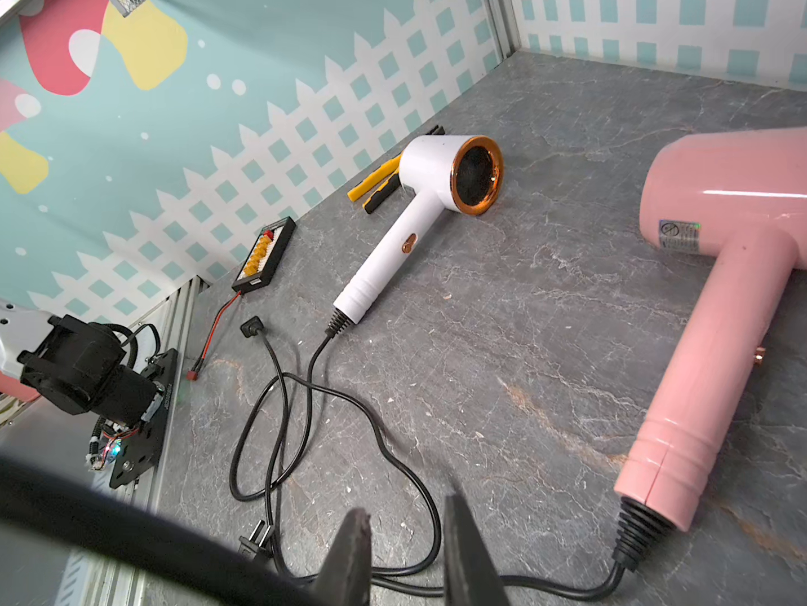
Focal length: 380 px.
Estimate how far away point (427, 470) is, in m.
0.281
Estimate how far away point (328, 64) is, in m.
0.637
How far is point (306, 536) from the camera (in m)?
0.297
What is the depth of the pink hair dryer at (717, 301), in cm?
20.3
